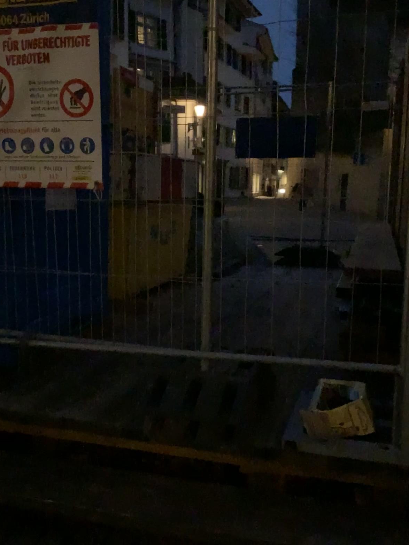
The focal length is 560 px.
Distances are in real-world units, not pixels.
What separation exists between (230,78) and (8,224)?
1121mm

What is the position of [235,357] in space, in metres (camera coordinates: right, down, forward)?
(0.12, 0.32, 2.10)

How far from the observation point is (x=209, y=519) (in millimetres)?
1912

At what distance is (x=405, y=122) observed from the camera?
1.79m

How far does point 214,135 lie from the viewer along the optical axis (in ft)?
6.66

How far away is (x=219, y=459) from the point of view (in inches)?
80.5

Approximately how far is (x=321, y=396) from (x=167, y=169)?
205 centimetres

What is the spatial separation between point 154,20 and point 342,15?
26.6 inches

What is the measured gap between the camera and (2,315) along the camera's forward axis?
248 cm

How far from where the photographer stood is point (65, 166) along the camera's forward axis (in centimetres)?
220

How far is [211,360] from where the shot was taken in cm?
214

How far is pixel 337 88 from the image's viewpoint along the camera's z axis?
1874mm

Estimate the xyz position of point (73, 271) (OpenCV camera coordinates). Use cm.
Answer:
(-54, 0, 228)

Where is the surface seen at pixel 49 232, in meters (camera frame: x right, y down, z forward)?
(-0.64, -0.17, 2.30)

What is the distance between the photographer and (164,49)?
6.68ft

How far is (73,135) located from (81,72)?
0.78 ft

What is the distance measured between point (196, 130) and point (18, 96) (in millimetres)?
744
